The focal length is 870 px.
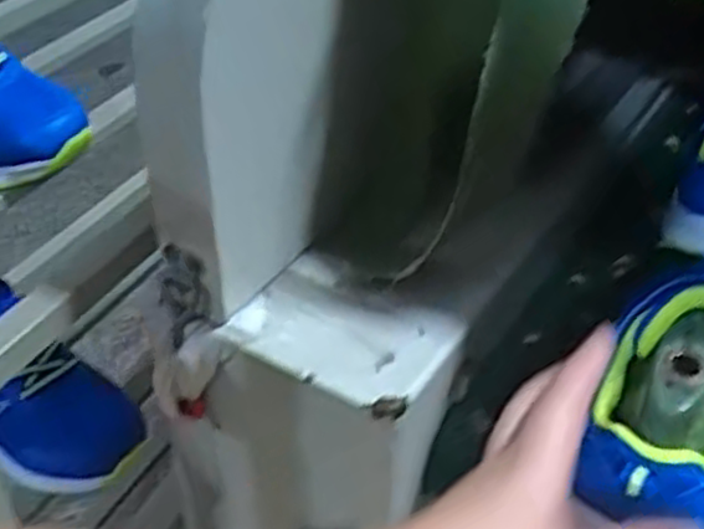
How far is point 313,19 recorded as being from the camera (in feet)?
1.38

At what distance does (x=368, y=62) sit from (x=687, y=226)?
0.24 m

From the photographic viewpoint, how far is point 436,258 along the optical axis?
0.46 m

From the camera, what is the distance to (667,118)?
684mm

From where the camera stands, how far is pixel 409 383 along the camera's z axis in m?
0.41

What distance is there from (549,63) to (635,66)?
0.31m

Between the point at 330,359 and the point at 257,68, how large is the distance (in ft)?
0.47

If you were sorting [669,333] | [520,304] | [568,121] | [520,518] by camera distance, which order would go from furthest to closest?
[568,121], [520,304], [669,333], [520,518]

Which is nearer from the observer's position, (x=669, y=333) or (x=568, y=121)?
(x=669, y=333)

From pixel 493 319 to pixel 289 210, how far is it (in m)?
0.12

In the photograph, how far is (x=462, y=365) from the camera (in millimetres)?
447

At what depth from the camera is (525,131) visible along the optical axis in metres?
0.42

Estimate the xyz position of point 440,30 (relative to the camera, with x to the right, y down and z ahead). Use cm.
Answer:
(4.8, -12.9, 47.8)

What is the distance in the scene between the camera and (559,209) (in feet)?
1.71

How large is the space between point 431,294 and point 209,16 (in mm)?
184

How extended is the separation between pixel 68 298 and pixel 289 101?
0.14 m

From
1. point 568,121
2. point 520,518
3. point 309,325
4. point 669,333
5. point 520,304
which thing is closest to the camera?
point 520,518

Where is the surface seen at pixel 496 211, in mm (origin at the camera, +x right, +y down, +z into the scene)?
(77, -29, 471)

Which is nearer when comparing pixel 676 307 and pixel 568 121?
pixel 676 307

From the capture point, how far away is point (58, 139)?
1.528ft

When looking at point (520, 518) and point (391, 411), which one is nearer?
point (520, 518)

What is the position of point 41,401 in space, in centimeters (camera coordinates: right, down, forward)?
(-21.9, 9.7, 60.2)

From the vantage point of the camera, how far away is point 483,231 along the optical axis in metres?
0.47
